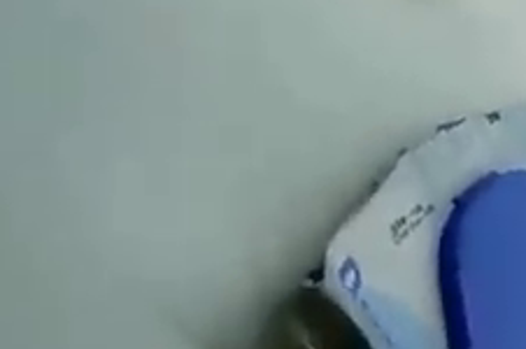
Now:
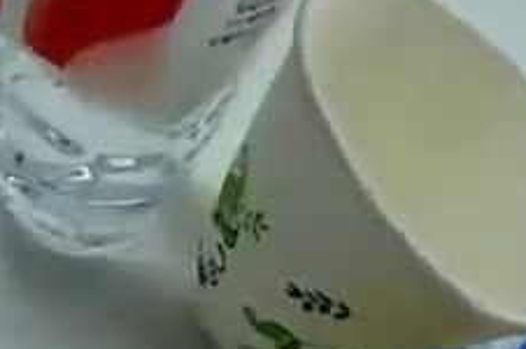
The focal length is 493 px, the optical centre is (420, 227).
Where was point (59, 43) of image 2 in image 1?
out of view
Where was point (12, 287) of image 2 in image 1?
out of view
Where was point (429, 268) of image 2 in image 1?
out of view
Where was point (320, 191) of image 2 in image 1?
out of view
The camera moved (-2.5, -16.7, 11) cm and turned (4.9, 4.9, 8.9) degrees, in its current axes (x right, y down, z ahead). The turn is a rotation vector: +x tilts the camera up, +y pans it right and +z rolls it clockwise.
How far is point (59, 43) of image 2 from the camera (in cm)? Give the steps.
Match in image 1: out of view, so can't triangulate
Depth: about 4.9 cm
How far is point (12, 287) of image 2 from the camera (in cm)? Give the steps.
Match in image 1: out of view, so can't triangulate
Depth: about 8.5 cm
